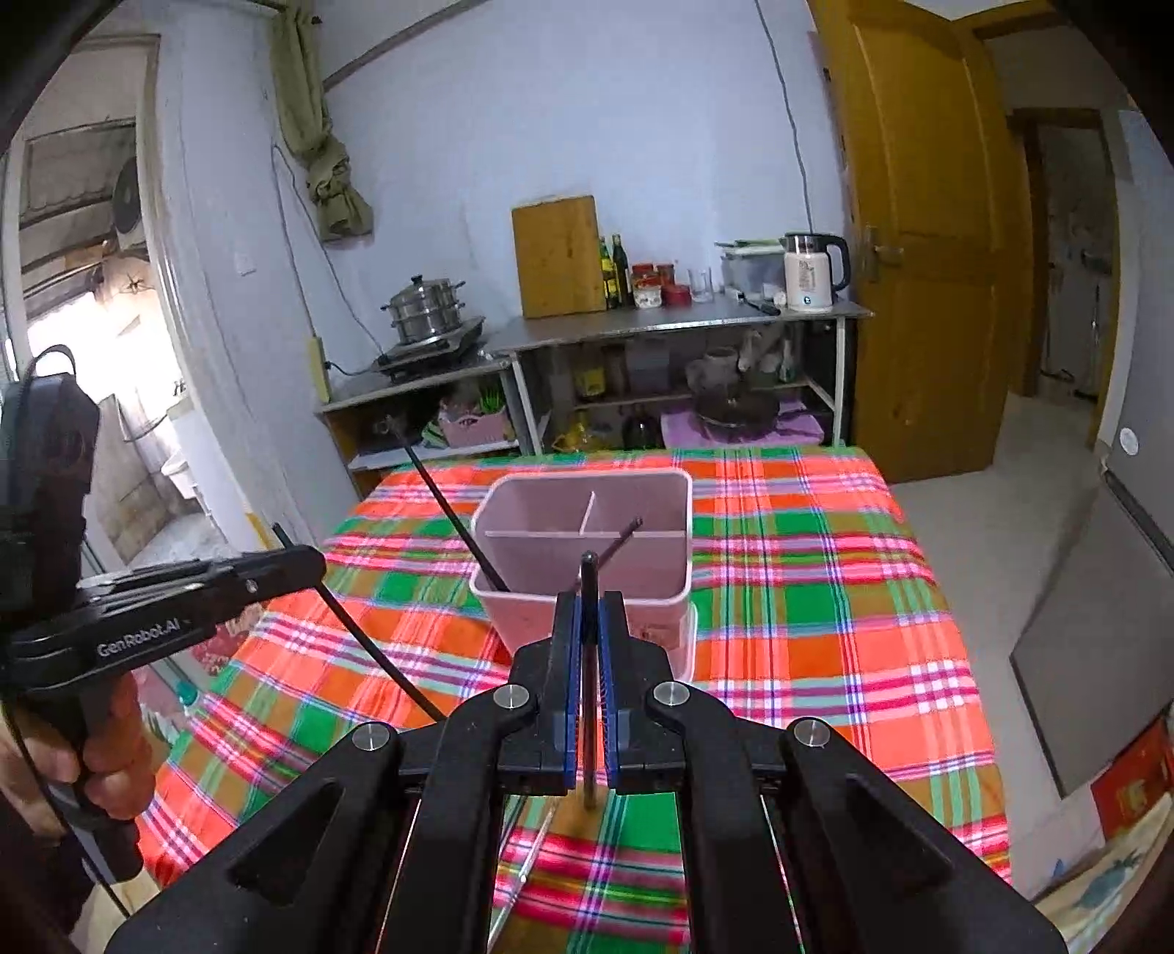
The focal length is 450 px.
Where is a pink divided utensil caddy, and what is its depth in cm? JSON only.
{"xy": [532, 508], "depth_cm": 35.5}
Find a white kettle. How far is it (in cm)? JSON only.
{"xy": [805, 263], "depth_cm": 104.9}
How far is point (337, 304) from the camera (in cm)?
144.4
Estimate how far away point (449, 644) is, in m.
0.388
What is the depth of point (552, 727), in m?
0.073
